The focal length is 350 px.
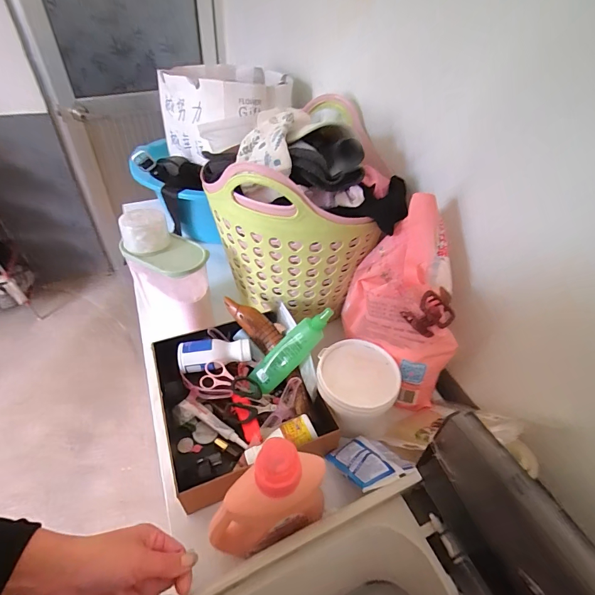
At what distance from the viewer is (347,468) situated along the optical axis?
1.679 ft

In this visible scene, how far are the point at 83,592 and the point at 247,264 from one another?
48.9 cm

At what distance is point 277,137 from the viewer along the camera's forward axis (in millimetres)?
556

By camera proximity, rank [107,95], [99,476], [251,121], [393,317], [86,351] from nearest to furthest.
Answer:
[393,317]
[251,121]
[99,476]
[107,95]
[86,351]

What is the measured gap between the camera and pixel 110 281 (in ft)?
6.161

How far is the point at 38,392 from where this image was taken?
1465 mm

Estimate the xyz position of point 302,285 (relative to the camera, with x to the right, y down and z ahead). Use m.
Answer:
(0.010, -0.022, 0.657)

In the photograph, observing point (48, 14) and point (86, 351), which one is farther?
point (86, 351)

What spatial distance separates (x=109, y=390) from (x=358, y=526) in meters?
1.359

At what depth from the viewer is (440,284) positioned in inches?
21.66

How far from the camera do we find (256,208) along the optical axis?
54.4 cm

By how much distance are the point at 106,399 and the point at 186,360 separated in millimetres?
1051

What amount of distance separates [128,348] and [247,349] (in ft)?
3.918

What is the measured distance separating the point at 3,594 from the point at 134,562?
10.3cm

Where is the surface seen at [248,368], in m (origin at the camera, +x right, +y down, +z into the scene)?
(-0.089, 0.130, 0.647)

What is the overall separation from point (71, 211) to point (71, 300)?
454 mm

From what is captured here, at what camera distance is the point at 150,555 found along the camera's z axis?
1.164ft

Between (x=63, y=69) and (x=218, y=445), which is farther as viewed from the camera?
(x=63, y=69)

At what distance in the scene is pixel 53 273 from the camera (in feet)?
5.993

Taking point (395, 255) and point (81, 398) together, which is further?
point (81, 398)

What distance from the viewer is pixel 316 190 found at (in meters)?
0.578

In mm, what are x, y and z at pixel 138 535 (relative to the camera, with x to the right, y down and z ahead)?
(-164, 245, 364)

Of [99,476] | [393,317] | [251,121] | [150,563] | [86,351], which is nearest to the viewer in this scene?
[150,563]
